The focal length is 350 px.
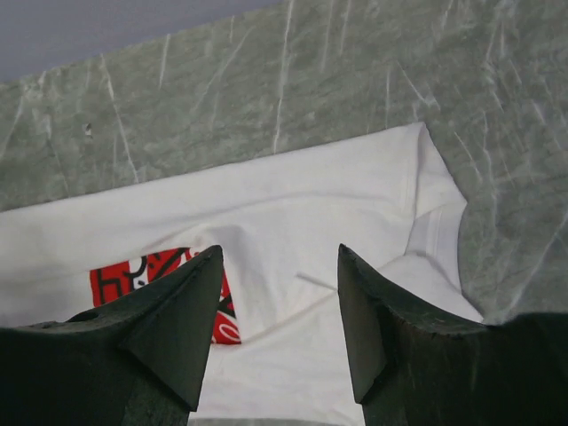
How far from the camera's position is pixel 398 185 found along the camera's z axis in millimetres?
352

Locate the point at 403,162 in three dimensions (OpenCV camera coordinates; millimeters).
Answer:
(113, -49, 351)

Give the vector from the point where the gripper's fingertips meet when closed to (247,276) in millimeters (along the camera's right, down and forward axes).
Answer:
(-43, 53, 234)

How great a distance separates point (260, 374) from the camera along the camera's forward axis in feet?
1.24

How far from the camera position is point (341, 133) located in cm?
36.4

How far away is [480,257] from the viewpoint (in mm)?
336

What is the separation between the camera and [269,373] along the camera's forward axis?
377 millimetres

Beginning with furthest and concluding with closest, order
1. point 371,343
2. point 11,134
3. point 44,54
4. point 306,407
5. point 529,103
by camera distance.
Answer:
point 11,134 > point 44,54 > point 306,407 > point 529,103 > point 371,343

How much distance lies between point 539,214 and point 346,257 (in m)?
0.29

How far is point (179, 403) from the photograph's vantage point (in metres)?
0.09

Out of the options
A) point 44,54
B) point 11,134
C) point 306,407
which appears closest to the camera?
point 306,407

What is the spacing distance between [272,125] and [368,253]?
6.69 inches

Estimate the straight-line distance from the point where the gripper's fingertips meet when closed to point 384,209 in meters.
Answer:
0.23

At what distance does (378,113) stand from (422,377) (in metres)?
0.33

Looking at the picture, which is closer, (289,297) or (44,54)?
(289,297)

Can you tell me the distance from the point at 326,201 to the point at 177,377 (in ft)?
0.95

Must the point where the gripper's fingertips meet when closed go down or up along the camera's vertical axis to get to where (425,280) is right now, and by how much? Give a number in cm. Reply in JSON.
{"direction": "down", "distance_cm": 5.0}

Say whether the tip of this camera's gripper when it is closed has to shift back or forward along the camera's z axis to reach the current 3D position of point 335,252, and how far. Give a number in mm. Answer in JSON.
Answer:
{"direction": "forward", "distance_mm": 215}

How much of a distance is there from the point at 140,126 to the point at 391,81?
11.38 inches

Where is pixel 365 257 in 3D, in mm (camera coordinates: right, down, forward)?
(76, 48, 359)

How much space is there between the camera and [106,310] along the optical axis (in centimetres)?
8.0

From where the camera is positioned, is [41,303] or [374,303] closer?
[374,303]

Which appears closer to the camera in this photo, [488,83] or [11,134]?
[488,83]

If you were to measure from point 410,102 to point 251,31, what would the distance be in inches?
7.50

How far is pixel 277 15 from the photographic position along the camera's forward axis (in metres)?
0.38

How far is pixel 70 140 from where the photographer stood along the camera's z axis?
1.420ft

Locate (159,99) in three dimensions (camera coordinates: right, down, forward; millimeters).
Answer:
(-155, -131, 408)
